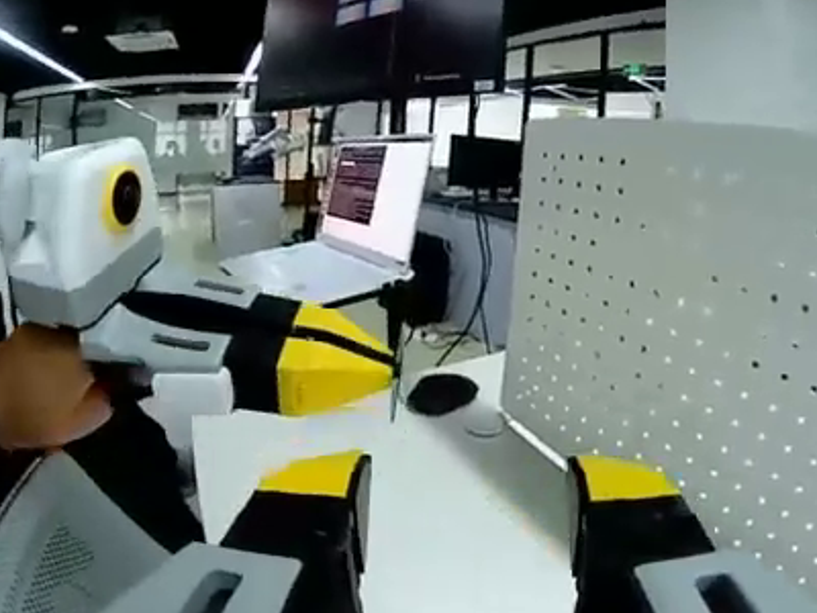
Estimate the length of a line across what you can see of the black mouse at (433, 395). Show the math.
Actual size ≈ 9.2 cm
Opposite edges: (409, 395), (476, 395)
Apparent size = 476 − 409 = 67 px
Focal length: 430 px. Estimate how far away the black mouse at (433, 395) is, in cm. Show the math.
Depth = focal length × actual size ÷ apparent size = 430 × 9.2 ÷ 67 = 59.0 cm
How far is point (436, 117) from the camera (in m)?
5.08
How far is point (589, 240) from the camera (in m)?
0.40
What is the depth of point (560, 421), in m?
0.44
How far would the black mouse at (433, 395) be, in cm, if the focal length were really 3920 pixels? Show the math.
Depth = focal length × actual size ÷ apparent size = 3920 × 9.2 ÷ 67 = 538.3 cm
